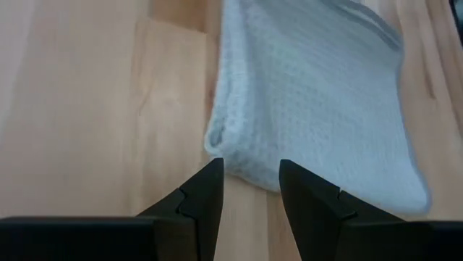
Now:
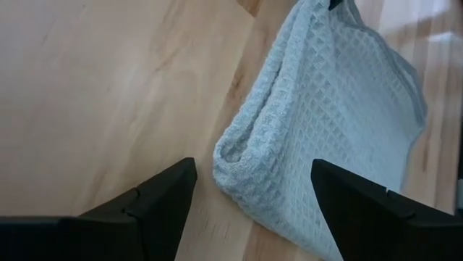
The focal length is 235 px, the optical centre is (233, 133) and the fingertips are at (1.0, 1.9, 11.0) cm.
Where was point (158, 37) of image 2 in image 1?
[133, 82]
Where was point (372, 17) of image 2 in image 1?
out of view
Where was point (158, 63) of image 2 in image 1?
[139, 102]
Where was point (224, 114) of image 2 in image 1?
[207, 118]
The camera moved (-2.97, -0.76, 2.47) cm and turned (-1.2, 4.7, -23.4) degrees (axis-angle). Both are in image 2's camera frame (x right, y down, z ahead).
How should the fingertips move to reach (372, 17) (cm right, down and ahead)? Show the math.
Match in image 1: out of view, so can't triangulate
Depth by eye ≈ 22.2 cm
Right of the camera ≈ 13.4 cm
Down from the camera ≈ -11.2 cm
Offset = (right, down, depth) - fingertips = (13.4, -11.2, 22.2) - (1.0, 1.9, 11.0) = (12.4, -13.1, 11.2) cm
Between the fingers? no
